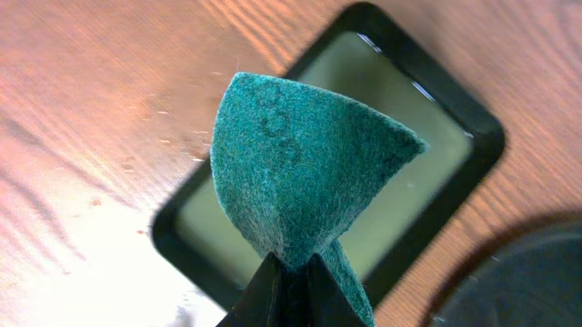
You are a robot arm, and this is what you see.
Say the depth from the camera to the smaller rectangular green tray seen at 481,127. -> The depth is 0.272 m.
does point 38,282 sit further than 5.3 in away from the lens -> yes
